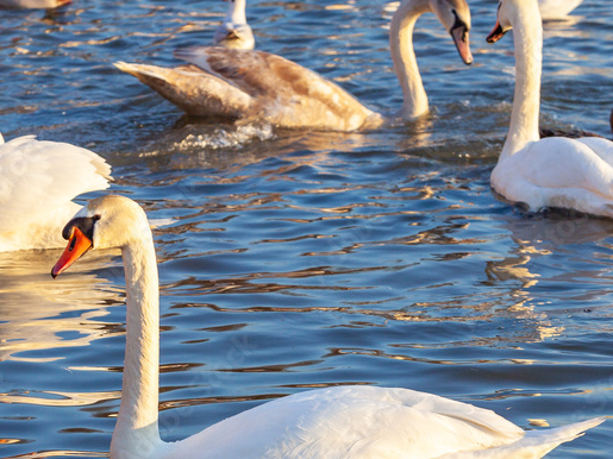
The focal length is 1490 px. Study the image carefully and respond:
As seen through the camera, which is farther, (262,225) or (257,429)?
(262,225)

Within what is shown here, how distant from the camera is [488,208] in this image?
9.07 meters

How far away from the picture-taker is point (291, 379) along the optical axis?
628 cm

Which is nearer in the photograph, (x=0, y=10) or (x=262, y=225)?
(x=262, y=225)

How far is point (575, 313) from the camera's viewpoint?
713 centimetres

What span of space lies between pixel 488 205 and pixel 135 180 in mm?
2276

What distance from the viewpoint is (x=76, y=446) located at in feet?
18.5

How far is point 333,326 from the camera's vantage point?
22.7ft

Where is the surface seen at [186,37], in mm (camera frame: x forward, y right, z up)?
(13317, -1077, 1722)

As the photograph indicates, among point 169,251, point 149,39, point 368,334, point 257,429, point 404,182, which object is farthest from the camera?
point 149,39

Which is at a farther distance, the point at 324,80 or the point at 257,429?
the point at 324,80

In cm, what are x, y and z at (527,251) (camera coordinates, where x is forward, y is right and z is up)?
(817, 121, -12)

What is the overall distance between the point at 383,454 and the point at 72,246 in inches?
51.9

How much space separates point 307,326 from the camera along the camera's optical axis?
6.94 metres

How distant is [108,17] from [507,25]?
5.39 m

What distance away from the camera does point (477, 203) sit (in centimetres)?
917

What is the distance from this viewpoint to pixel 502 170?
927 cm

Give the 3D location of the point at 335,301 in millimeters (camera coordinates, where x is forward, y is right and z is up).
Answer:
(7305, 140, -353)

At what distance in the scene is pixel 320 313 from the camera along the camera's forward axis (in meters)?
7.12

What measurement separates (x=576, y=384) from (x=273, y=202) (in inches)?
129

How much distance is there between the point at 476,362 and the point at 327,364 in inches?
25.2

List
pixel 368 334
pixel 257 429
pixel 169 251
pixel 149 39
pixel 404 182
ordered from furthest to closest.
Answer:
pixel 149 39 → pixel 404 182 → pixel 169 251 → pixel 368 334 → pixel 257 429

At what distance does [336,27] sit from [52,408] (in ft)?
27.1
